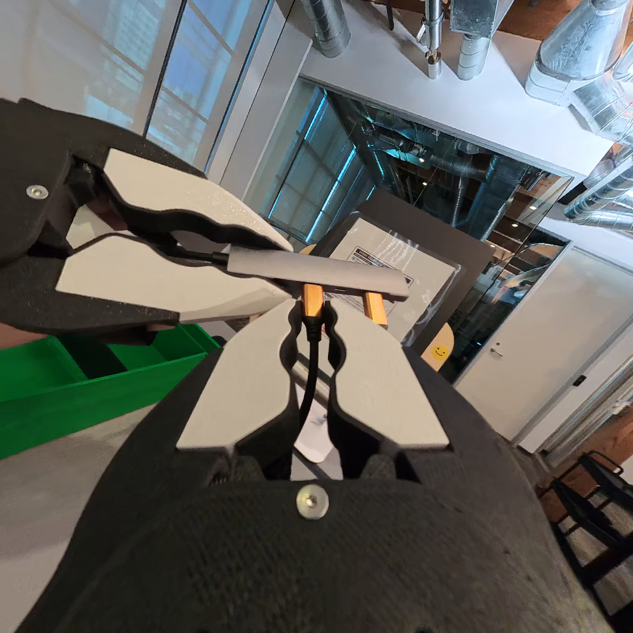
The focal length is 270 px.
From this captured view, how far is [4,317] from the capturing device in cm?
8.6

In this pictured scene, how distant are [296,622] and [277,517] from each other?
0.043 feet

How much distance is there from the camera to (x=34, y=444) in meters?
0.297

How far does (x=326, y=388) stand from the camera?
0.459m

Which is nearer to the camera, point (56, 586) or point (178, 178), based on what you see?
point (56, 586)

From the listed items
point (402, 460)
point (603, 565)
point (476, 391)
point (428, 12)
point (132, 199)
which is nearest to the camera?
point (402, 460)

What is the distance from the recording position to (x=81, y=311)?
9.5 cm

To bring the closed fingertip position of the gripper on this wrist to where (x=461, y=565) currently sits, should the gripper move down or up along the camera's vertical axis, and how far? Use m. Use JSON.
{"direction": "down", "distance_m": 0.047}

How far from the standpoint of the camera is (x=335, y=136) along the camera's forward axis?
463.7cm

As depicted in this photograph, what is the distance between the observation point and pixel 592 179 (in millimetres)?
2421

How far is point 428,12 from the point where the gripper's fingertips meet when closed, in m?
2.863

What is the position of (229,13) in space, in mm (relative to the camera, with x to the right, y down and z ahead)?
(-806, -2804, 2453)

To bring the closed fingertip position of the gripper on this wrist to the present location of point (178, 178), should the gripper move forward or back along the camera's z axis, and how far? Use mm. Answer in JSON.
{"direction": "back", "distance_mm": 20}

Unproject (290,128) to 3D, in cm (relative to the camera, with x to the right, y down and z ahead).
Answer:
(-31.3, -231.0, 325.6)

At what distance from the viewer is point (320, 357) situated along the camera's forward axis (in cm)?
48.0

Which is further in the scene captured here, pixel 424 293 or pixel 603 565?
pixel 603 565

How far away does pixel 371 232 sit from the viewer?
0.515 m

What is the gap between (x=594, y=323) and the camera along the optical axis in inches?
121.42

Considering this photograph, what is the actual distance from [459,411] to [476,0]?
2743 mm

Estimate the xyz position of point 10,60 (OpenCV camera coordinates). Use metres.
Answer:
(-1.963, -1.642, 1.701)

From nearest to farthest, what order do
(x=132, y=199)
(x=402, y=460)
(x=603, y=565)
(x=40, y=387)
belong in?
(x=402, y=460), (x=132, y=199), (x=40, y=387), (x=603, y=565)

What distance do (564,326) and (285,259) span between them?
168.62 inches

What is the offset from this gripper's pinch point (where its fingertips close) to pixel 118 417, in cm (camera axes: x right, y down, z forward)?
(-28.0, 15.0, 23.2)

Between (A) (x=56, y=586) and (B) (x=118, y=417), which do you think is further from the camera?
(B) (x=118, y=417)

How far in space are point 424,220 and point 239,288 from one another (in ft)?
1.786

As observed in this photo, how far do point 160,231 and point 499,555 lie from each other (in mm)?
160

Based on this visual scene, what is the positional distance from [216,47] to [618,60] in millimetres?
3112
